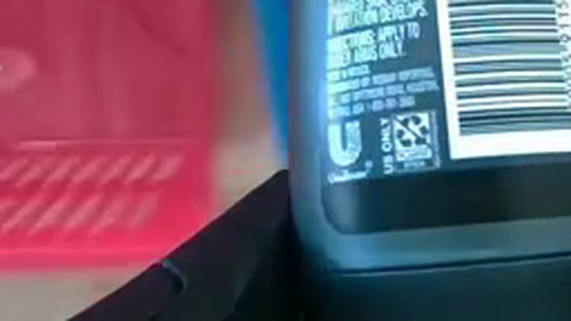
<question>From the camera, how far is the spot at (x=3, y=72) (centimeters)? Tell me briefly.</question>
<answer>Close to 22.3 cm.</answer>
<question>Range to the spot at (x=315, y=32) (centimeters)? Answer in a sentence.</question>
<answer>I'd say 8.9 cm.</answer>
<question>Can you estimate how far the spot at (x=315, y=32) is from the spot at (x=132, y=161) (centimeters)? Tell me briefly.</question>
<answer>Approximately 13.9 cm.</answer>
